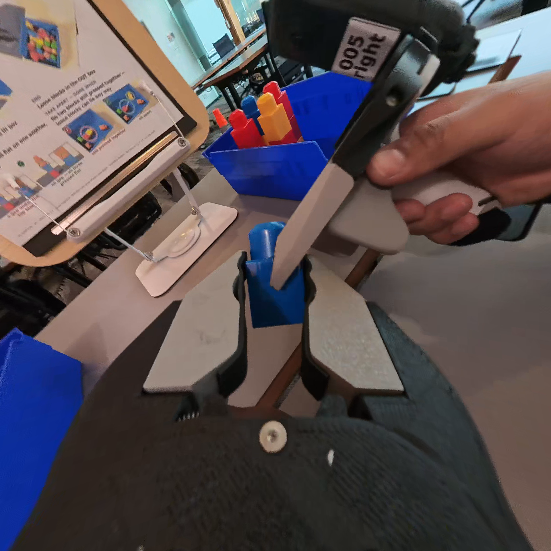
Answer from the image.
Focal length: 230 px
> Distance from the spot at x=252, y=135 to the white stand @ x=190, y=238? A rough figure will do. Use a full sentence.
A string stretched from the white stand @ x=190, y=238 to the spot at x=252, y=135 would measure 22cm.
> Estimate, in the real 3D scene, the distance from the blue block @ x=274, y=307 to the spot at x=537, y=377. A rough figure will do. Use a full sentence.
The spot at x=537, y=377 lies at a distance from the blue block @ x=274, y=307 of about 17cm.
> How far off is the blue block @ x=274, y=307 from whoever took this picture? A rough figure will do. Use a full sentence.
Measured from the camera, the blue block @ x=274, y=307 is 12cm away.
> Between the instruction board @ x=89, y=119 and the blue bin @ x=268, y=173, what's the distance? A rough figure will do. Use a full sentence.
A straight line from the instruction board @ x=89, y=119 to the blue bin @ x=268, y=173 would be 25cm long.
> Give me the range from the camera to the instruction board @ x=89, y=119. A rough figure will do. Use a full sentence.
Looking through the camera, the instruction board @ x=89, y=119 is about 31cm away.
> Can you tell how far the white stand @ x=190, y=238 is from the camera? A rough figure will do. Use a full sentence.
Looking through the camera, the white stand @ x=190, y=238 is about 46cm away.
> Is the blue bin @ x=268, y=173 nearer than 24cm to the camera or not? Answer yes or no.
No
